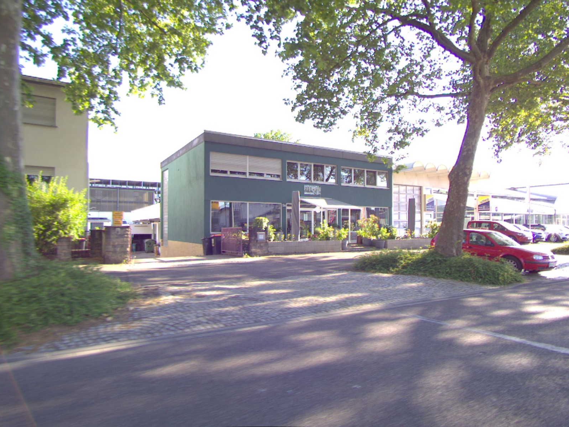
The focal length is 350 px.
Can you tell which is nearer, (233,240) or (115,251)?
(115,251)

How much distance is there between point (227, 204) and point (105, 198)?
3838 centimetres

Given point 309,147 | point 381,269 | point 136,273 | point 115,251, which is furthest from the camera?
point 309,147

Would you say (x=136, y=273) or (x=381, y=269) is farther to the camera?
(x=381, y=269)

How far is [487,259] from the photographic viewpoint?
1059cm

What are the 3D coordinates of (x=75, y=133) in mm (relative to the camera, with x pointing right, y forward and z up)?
(-10266, 16723, 3770)

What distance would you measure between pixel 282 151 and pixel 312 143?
2467 mm

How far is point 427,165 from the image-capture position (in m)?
28.9

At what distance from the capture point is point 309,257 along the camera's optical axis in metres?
14.8

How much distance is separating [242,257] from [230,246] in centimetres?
269

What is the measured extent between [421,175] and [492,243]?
18864 millimetres

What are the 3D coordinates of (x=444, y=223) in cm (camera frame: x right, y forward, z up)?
(520, 1166, -33)

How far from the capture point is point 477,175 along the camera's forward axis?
3292cm

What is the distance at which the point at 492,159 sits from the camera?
753 inches

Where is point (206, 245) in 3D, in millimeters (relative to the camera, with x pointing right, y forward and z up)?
(-4254, 18899, -1672)

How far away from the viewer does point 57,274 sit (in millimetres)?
5520

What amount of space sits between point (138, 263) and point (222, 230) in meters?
6.15

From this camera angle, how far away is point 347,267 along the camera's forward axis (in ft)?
40.8

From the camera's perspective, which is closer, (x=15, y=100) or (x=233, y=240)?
(x=15, y=100)

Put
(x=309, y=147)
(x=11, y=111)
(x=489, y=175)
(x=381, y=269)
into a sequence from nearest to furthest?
(x=11, y=111)
(x=381, y=269)
(x=309, y=147)
(x=489, y=175)

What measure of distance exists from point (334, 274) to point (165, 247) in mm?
19538

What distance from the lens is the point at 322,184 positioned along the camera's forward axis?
2470cm

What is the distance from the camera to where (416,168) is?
91.9ft
